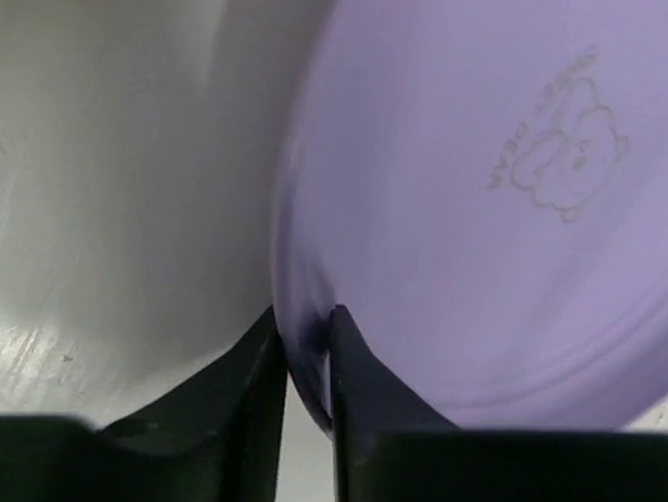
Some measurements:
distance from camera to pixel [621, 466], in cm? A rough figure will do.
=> Approx. 3 centimeters.
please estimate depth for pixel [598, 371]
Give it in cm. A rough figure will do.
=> Approx. 22 centimeters.
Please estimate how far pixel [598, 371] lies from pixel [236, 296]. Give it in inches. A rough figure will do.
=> Approx. 6 inches.
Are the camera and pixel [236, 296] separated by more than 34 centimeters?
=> No.
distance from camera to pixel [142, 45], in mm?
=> Approx. 106 millimeters.
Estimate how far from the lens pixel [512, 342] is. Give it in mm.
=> Approx. 196 millimeters.
